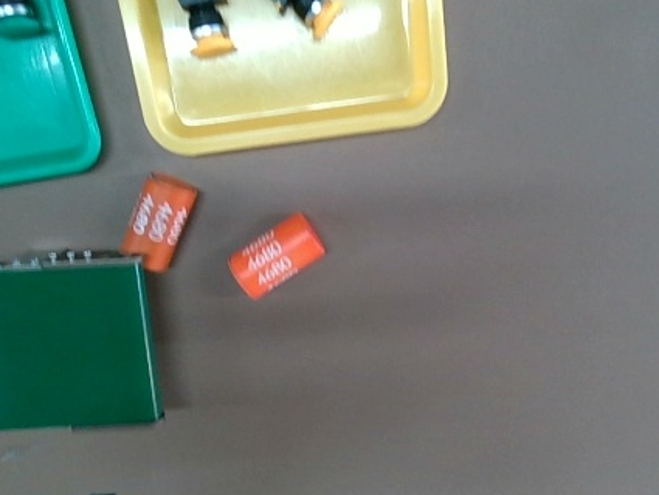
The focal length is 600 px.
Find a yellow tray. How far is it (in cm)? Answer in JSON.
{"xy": [290, 87], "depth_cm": 53.8}
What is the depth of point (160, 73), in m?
0.517
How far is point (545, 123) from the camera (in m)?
0.560
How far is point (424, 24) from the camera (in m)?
0.513
